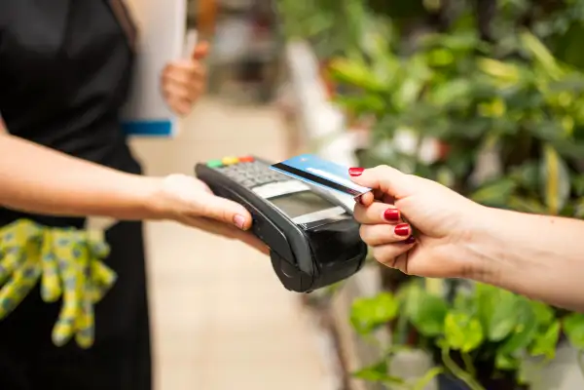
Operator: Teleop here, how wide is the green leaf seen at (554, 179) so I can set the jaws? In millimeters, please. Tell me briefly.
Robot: The green leaf seen at (554, 179) is approximately 32mm in width.
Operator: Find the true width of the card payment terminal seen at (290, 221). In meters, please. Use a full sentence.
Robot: Measured across, the card payment terminal seen at (290, 221) comes to 0.069m.
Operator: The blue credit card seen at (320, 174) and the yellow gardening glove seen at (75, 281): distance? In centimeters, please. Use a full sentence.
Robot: The real-world distance between the blue credit card seen at (320, 174) and the yellow gardening glove seen at (75, 281) is approximately 32.9cm.
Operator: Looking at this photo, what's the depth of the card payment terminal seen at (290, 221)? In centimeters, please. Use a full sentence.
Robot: The camera sees the card payment terminal seen at (290, 221) at a depth of 72.8cm.
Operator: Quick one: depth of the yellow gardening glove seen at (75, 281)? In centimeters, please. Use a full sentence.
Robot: The yellow gardening glove seen at (75, 281) sits 91.4cm from the camera.
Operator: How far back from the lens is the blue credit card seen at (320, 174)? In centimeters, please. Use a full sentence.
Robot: The distance from the camera to the blue credit card seen at (320, 174) is 72.2cm.
